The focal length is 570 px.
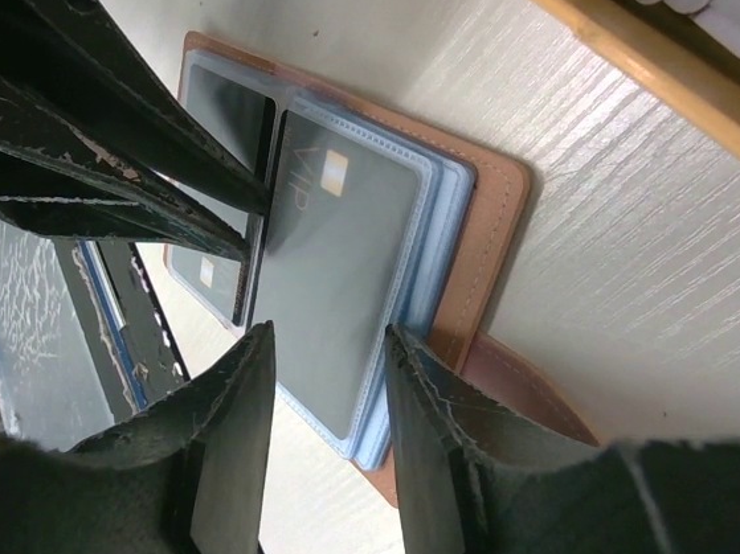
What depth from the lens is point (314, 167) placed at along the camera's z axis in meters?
0.161

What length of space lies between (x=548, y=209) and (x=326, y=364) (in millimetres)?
81

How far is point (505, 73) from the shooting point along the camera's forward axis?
127 millimetres

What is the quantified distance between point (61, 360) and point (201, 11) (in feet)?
1.095

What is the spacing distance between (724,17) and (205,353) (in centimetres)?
22.4

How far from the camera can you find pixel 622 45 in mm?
67

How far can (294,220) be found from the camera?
0.566ft

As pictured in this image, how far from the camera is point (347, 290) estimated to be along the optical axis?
16.0 cm

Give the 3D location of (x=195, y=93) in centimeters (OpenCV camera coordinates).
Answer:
(-6.5, -6.8, 20.7)

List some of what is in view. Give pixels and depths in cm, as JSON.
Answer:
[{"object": "oval wooden tray", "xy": [703, 95], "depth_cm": 6.4}]

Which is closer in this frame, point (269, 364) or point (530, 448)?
point (530, 448)

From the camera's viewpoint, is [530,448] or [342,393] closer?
[530,448]

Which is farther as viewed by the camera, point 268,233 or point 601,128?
point 268,233

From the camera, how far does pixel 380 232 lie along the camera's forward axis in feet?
0.484

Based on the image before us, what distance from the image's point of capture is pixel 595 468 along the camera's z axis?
0.124 ft

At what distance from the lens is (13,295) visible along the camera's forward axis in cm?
54.6

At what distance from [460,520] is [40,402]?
22.60 inches

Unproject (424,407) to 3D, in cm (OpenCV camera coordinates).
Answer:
(0.8, 2.0, 9.1)
